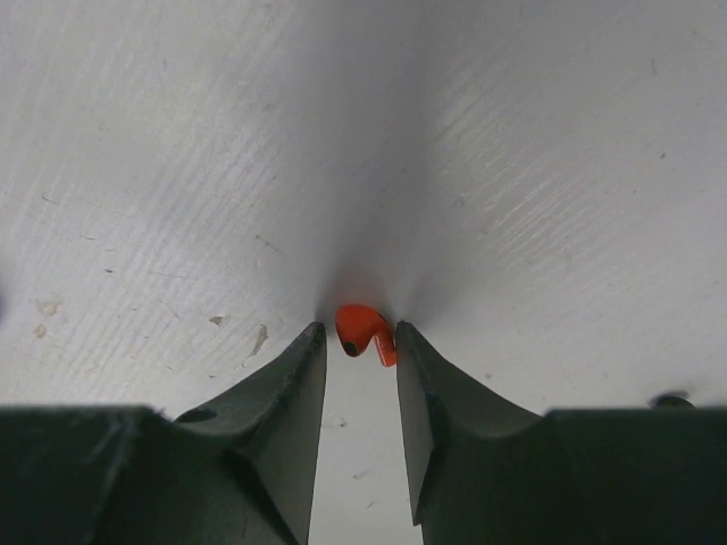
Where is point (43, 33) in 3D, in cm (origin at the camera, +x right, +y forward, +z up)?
(-6.9, 9.4, 5.2)

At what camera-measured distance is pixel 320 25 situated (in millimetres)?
95

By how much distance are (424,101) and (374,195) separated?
27mm

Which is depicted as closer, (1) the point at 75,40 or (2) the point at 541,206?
(1) the point at 75,40

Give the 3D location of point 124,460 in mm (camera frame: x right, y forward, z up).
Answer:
(-17, 32, -13)

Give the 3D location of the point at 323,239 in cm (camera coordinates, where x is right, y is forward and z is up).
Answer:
(-1.2, 12.8, 1.1)

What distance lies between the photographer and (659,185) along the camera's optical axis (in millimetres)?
120

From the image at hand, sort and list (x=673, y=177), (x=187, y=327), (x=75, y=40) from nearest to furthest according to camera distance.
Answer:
1. (x=75, y=40)
2. (x=673, y=177)
3. (x=187, y=327)

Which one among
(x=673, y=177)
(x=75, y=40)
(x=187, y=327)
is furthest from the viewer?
(x=187, y=327)

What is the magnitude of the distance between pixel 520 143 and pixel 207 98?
0.255 ft

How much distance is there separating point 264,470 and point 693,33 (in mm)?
124

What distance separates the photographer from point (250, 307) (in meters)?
0.143

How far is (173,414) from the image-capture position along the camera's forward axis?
178 millimetres

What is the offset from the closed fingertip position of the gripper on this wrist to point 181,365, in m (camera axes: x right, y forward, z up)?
(-0.065, 0.010, -0.015)

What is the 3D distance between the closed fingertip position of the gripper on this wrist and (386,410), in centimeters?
4.9

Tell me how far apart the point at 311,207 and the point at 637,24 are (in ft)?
0.285

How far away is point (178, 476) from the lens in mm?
39

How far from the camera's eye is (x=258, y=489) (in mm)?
57

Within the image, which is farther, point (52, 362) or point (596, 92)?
point (52, 362)

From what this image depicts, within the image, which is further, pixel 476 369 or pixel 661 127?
pixel 476 369

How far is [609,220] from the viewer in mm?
127

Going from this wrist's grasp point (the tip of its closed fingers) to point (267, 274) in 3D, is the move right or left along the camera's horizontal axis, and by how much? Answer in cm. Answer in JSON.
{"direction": "left", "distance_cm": 2.8}

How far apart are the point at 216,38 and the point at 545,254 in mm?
106

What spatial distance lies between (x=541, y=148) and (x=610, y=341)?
0.276 feet

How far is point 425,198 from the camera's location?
12.1 centimetres

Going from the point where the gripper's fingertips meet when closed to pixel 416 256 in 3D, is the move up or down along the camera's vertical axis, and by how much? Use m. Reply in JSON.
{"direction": "up", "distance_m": 0.024}

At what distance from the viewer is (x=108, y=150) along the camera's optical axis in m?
0.110
